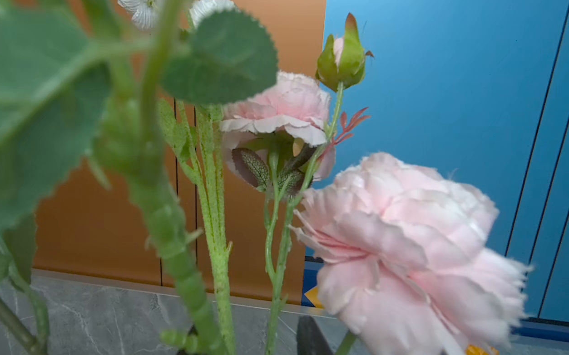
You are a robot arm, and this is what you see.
From where the picture was taken, point (538, 246) is about 21.4 in away.
Depth comparison of point (442, 219) and point (258, 183): the farther is point (258, 183).
From where the picture was taken, point (463, 330) is about 3.7 in away.
The actual distance between point (102, 308) and point (75, 333) is close to 2.1 in.
Point (102, 308) lies at roughly 19.9 in from the camera.
Straight-line distance, point (463, 330) to point (538, 246): 22.7 in.
Along the camera's viewing axis, point (539, 219) is 20.9 in out.
In the real scene, point (442, 219) and point (258, 183) are separated by 4.3 in, point to point.
